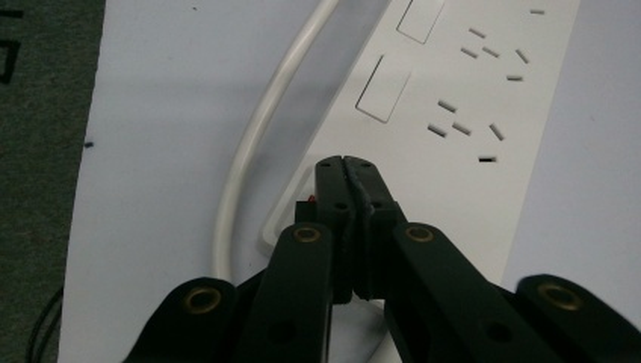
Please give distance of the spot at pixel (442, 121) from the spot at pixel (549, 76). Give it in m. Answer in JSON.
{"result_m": 0.061}
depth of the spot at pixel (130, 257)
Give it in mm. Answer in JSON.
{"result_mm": 123}
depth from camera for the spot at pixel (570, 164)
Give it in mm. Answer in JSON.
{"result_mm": 164}
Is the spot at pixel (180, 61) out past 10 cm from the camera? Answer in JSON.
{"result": true}
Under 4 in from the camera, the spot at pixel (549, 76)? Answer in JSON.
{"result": false}
